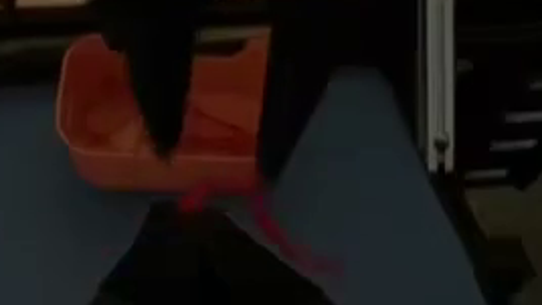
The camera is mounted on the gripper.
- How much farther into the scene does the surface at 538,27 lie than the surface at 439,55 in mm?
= 87
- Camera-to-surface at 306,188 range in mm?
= 477
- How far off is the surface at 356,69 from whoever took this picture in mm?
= 556
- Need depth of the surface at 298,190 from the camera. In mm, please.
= 475
